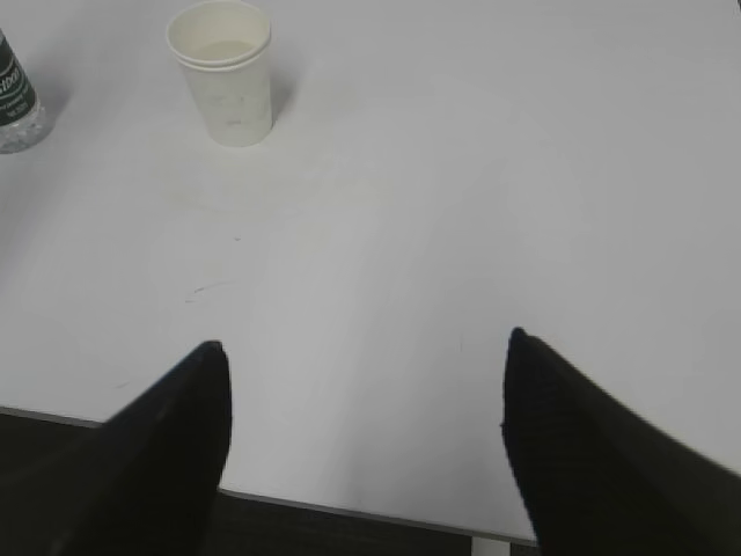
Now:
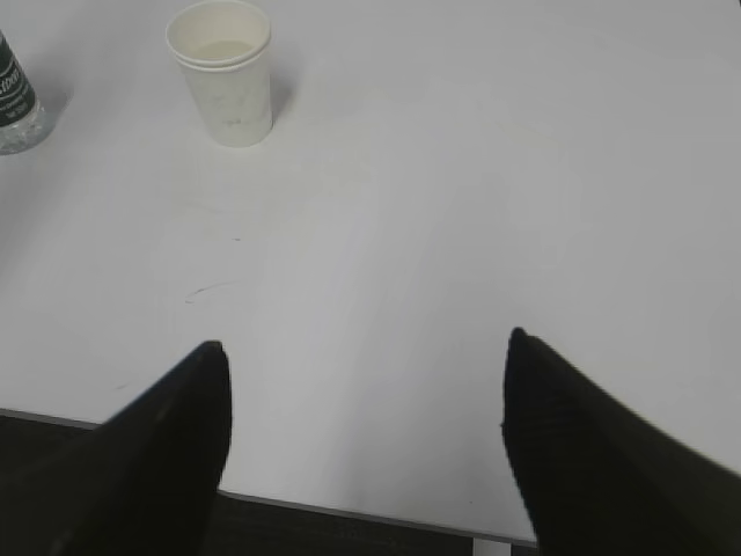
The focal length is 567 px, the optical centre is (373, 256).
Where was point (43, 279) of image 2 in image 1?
[43, 278]
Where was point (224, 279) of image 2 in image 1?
[223, 279]
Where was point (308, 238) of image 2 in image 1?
[308, 237]
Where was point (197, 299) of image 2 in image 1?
[197, 298]
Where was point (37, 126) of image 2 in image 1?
[37, 126]
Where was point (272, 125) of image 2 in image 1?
[273, 125]
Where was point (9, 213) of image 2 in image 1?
[9, 212]
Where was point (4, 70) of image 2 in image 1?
[4, 69]
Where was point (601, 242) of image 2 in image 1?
[600, 242]
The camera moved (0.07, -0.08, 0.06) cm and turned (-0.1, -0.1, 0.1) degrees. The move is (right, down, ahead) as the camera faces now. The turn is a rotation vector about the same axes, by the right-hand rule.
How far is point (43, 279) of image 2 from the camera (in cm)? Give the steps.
In image 1: (43, 278)
Lens distortion: small
Without the rotation = (43, 278) rotated by (0.1, 0.1, -0.1) degrees = (44, 278)
Parallax in x = 44 − 43 = 1 px, too small to triangulate
Estimated depth ≈ 38.2 cm
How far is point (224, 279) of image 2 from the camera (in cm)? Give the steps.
In image 1: (223, 279)
Lens distortion: small
Without the rotation = (223, 279) rotated by (0.1, 0.1, -0.1) degrees = (224, 278)
Parallax in y = 278 − 279 = -1 px, too small to triangulate
Estimated depth ≈ 38.7 cm
